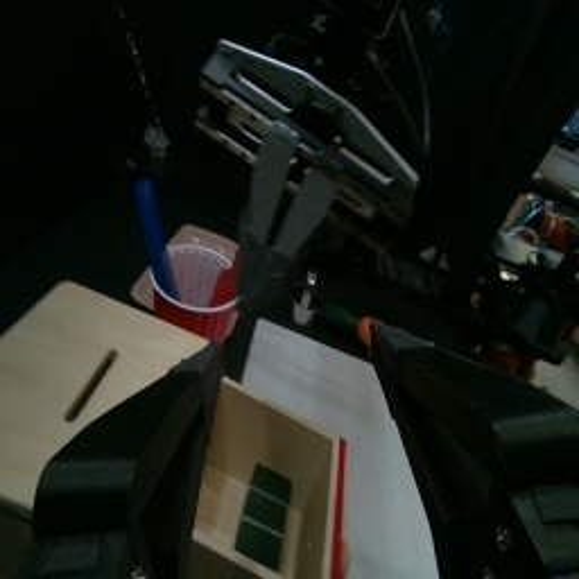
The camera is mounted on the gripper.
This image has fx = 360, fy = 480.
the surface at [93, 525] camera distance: 7 cm
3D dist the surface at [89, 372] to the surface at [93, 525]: 19 cm
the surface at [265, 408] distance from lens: 28 cm
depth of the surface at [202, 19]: 66 cm
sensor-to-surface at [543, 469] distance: 7 cm
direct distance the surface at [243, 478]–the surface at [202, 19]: 63 cm
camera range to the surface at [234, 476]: 31 cm
